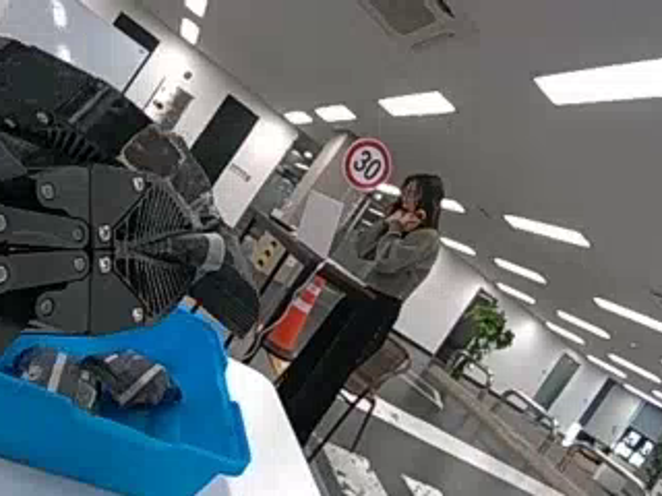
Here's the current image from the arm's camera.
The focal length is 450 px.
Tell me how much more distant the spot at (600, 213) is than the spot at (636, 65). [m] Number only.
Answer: 1.72
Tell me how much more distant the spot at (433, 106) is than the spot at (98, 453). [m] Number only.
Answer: 3.68
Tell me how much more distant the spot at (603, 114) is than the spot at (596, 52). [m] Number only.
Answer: 0.43
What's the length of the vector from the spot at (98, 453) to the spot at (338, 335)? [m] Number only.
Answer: 1.62
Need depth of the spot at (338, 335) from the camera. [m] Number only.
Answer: 1.94
